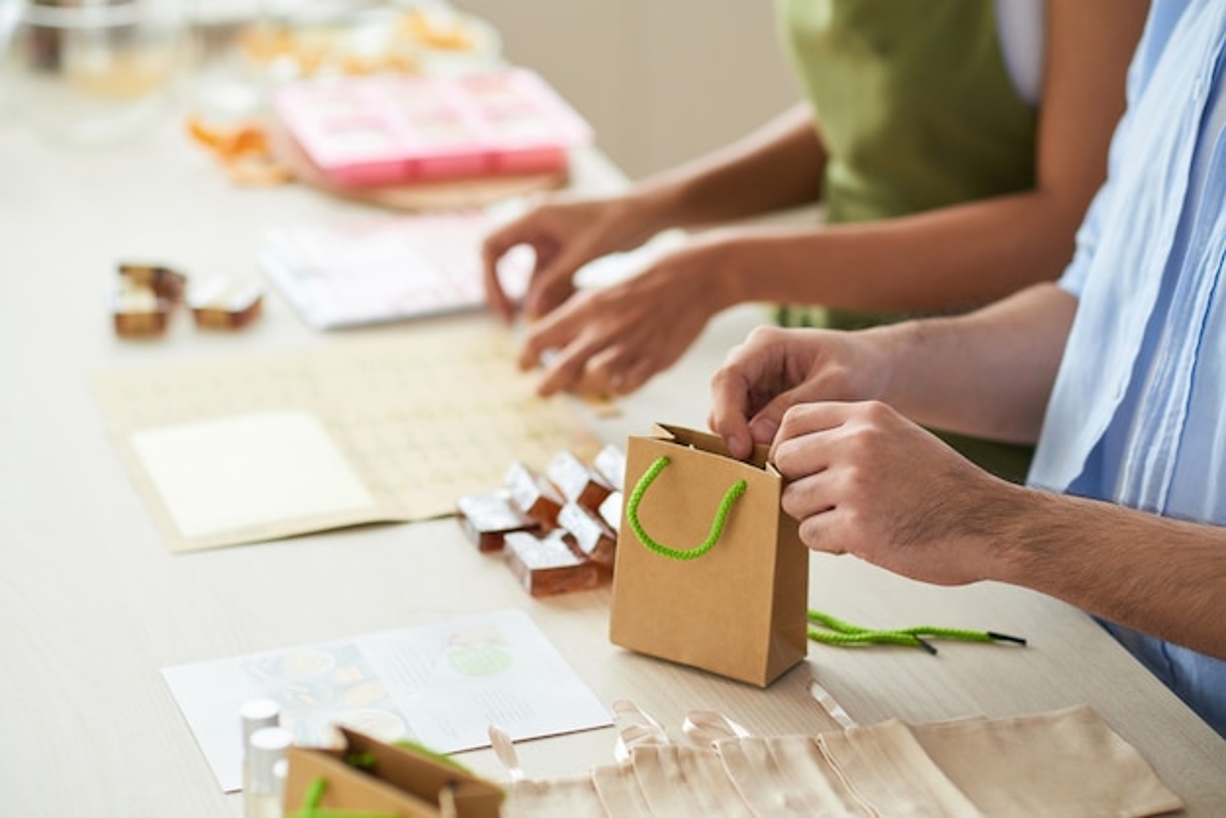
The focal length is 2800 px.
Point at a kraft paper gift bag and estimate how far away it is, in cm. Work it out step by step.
Position in the image: (707, 560)
Edges: (662, 425), (749, 681)
Apparent size = √((749 − 662)² + (681 − 425)²) = 270 px
Physical size ≈ 15.3 cm
Depth = focal length × physical size ÷ apparent size = 2800 × 15.3 ÷ 270 = 158.7 cm
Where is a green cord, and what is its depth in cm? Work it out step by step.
Position in the image: (895, 635)
Edges: (807, 631), (1025, 640)
Apparent size = √((1025 − 807)² + (640 − 631)²) = 218 px
Physical size ≈ 12.9 cm
Depth = focal length × physical size ÷ apparent size = 2800 × 12.9 ÷ 218 = 165.7 cm
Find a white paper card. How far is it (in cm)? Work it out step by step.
Position in the image: (394, 689)
Edges: (179, 701), (578, 678)
Apparent size = √((578 − 179)² + (701 − 678)²) = 400 px
Physical size ≈ 22.8 cm
Depth = focal length × physical size ÷ apparent size = 2800 × 22.8 ÷ 400 = 159.6 cm
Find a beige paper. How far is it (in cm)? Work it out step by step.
Position in the image: (369, 417)
Edges: (106, 425), (576, 413)
Apparent size = √((576 − 106)² + (425 − 413)²) = 470 px
Physical size ≈ 33.0 cm
Depth = focal length × physical size ÷ apparent size = 2800 × 33.0 ÷ 470 = 196.6 cm
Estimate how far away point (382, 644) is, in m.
1.638
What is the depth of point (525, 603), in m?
1.695
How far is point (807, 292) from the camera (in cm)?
208.0
